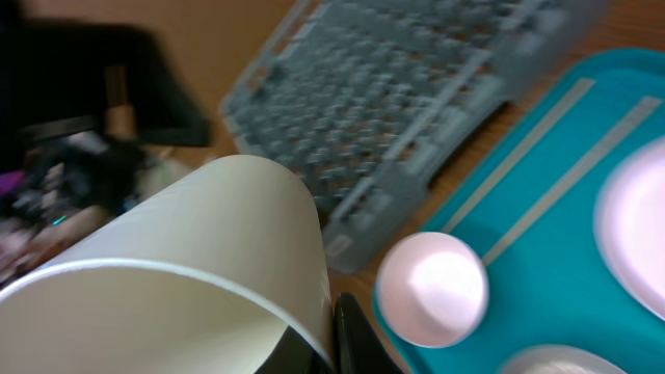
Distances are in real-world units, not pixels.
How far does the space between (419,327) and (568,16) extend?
388 millimetres

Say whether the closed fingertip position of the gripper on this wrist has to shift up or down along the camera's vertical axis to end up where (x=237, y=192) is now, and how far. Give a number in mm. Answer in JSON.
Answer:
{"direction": "up", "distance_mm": 33}

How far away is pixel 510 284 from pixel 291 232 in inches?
13.22

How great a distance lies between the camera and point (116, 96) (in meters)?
0.193

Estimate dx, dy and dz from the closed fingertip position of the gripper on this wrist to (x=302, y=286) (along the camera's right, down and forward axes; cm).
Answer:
(-0.6, -1.1, -1.6)

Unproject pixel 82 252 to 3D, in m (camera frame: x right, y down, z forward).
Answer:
(-0.049, 0.014, 0.067)

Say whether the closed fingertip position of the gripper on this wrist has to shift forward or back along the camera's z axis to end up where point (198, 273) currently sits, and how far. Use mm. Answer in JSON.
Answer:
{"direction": "back", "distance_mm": 31}

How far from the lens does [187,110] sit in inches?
6.65

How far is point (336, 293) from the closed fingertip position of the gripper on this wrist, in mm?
413

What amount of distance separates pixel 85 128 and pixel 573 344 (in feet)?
1.366

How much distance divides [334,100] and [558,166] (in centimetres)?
39.0

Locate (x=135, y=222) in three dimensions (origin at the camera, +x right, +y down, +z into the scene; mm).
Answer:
(-46, 9, 79)

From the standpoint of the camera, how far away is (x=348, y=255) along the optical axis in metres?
0.454

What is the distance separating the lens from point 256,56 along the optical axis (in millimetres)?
823

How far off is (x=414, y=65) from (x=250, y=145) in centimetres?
32.8

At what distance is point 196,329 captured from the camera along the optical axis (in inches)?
4.97

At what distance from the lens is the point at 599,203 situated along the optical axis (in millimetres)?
331

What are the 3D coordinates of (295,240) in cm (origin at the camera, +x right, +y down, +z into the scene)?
(-1.0, 1.6, 9.7)

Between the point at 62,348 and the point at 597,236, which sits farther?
the point at 597,236

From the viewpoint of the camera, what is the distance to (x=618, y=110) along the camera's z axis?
1.151ft

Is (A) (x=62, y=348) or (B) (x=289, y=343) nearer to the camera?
(B) (x=289, y=343)

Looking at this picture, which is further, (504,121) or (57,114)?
(504,121)

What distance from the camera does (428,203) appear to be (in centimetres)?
45.3

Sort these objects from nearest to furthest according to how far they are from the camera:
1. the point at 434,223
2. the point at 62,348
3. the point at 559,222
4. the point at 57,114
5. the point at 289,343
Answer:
the point at 289,343 → the point at 62,348 → the point at 57,114 → the point at 559,222 → the point at 434,223

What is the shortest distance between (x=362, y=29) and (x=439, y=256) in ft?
1.574

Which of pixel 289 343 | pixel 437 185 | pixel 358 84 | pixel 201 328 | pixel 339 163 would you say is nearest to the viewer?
pixel 289 343

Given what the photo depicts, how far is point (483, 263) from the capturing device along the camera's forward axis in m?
0.377
